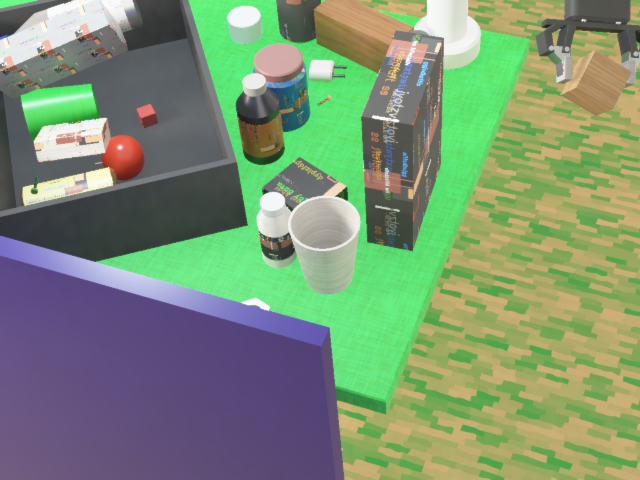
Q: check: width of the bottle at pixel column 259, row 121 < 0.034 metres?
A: no
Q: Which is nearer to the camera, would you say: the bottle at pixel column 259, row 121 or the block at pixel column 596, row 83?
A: The block is closer to the camera.
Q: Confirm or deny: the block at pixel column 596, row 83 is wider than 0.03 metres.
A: yes
